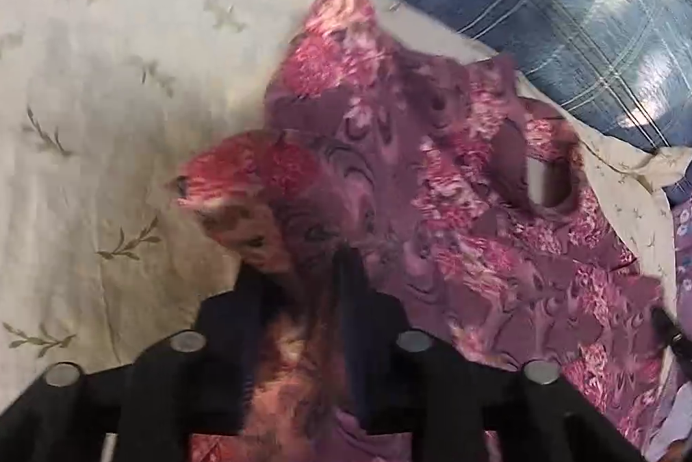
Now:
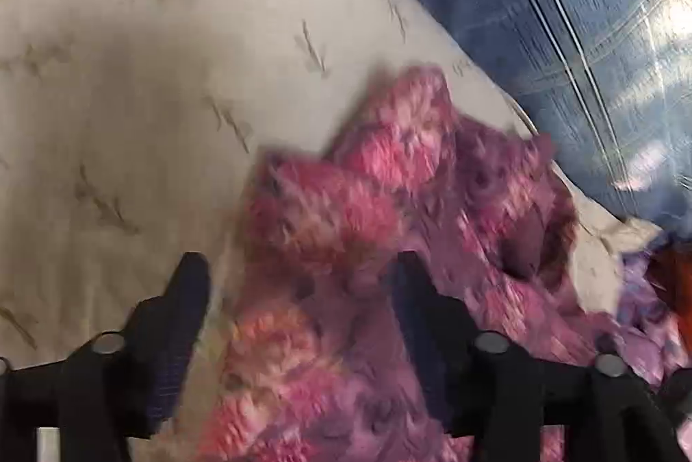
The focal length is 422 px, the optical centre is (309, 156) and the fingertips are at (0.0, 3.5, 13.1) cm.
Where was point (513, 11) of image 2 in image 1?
out of view
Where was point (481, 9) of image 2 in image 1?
out of view
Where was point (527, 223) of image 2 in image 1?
[505, 140]
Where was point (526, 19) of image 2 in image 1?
out of view
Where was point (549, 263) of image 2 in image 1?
[566, 196]
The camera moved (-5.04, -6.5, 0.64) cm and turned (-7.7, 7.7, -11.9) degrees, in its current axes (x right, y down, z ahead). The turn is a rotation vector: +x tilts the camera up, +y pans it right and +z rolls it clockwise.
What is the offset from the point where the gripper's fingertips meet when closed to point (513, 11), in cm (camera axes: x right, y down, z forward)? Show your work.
In image 1: out of view, so can't triangulate
Estimated depth ≈ 24.2 cm
Right of the camera ≈ 13.4 cm
Down from the camera ≈ -9.5 cm
Offset = (right, down, depth) − fingertips = (13.4, -9.5, 24.2) − (0.0, 3.5, 13.1) = (13.4, -13.0, 11.1) cm
Between the fingers? no
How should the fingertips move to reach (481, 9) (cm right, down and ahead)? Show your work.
In image 1: out of view, so can't triangulate
Estimated depth ≈ 24.2 cm
Right of the camera ≈ 11.0 cm
Down from the camera ≈ -9.4 cm
Offset = (right, down, depth) − fingertips = (11.0, -9.4, 24.2) − (0.0, 3.5, 13.1) = (11.0, -12.9, 11.1) cm
Between the fingers? no
